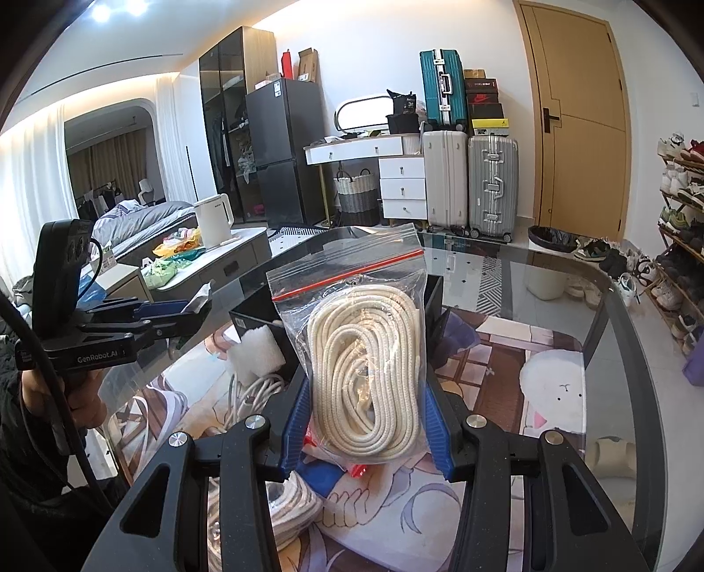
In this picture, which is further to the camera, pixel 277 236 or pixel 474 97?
pixel 277 236

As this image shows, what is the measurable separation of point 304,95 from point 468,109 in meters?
1.438

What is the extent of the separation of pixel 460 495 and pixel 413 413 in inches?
4.36

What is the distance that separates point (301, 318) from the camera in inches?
5.19

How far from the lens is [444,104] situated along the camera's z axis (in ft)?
4.562

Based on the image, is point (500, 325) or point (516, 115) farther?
point (516, 115)

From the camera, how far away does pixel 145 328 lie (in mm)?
151

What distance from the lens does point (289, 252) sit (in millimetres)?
599

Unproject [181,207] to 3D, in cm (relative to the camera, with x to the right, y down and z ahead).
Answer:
(-150.2, -78.8, 171.8)

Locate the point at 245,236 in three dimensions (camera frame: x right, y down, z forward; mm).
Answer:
(-546, -312, 1118)

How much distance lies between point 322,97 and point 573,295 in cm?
269.0

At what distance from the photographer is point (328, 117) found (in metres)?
2.104

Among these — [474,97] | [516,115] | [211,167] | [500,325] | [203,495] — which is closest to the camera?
[203,495]

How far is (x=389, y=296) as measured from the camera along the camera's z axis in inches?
4.61

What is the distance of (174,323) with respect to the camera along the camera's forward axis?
0.574 ft

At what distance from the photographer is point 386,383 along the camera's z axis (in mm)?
104

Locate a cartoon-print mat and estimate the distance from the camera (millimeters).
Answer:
(549, 387), 207 millimeters

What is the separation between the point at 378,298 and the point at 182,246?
136.1cm
